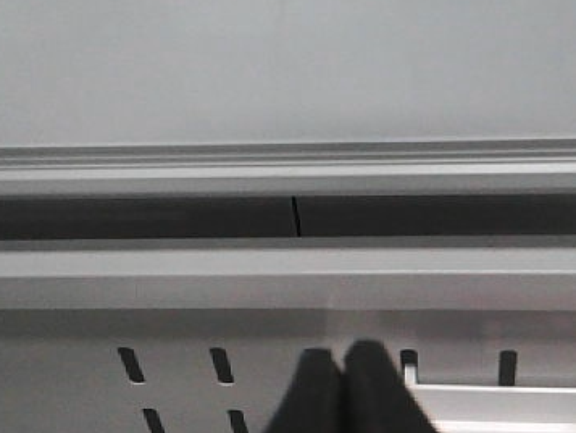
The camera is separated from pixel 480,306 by 28.3 centimeters.
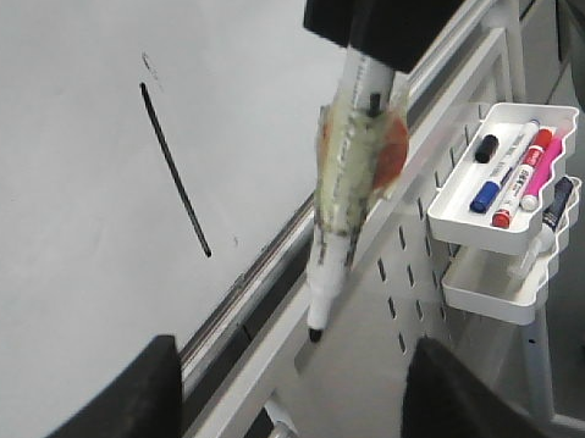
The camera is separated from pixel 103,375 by 25.0 centimeters.
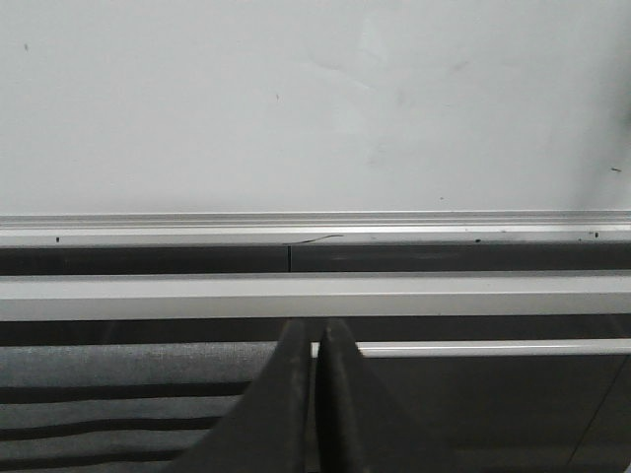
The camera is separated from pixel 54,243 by 25.8 centimeters.
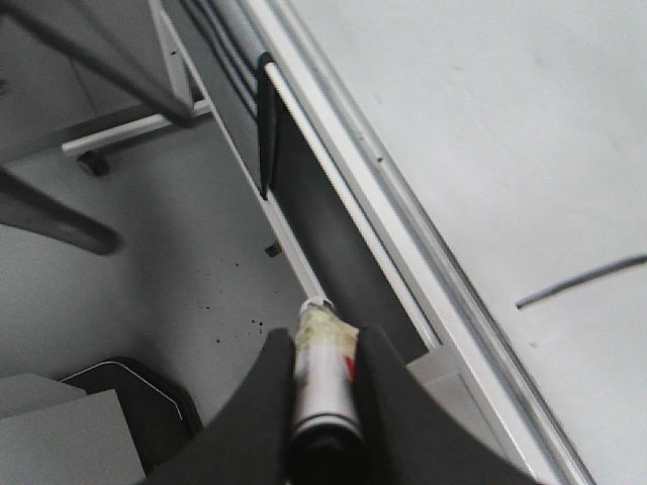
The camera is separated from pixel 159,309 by 108.4 centimeters.
